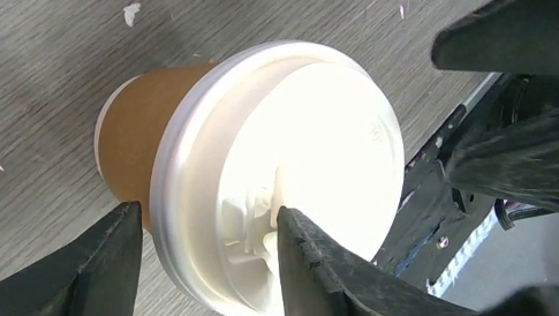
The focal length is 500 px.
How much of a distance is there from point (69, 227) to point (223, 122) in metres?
0.114

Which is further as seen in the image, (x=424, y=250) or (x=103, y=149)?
(x=424, y=250)

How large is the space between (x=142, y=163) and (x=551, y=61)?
0.139 meters

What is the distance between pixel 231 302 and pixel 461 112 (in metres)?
0.306

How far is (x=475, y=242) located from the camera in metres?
0.443

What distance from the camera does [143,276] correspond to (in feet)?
0.771

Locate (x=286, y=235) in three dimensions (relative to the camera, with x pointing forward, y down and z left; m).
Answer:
(0.123, 0.019, -0.001)

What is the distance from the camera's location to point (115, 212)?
128 millimetres

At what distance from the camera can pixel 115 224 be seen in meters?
0.118

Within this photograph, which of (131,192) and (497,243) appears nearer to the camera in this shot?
(131,192)

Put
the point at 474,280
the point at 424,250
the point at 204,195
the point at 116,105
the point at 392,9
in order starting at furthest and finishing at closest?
1. the point at 474,280
2. the point at 424,250
3. the point at 392,9
4. the point at 116,105
5. the point at 204,195

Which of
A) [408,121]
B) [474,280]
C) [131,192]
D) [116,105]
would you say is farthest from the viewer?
[474,280]

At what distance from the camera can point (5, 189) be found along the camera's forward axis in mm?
184

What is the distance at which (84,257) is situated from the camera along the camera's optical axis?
0.312ft

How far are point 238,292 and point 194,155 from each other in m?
0.039

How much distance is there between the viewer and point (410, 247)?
14.99 inches

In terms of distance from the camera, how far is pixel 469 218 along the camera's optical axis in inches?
16.81

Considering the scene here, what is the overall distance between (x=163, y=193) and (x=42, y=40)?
99 millimetres

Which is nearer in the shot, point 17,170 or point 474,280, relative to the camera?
point 17,170

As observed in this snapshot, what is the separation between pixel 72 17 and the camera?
0.619 feet

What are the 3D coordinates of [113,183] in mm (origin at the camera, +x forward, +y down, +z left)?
(188, 10, 65)

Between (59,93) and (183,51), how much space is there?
0.061 metres

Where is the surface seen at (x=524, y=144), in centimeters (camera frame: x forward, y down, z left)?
(13.5, -0.3, -6.1)
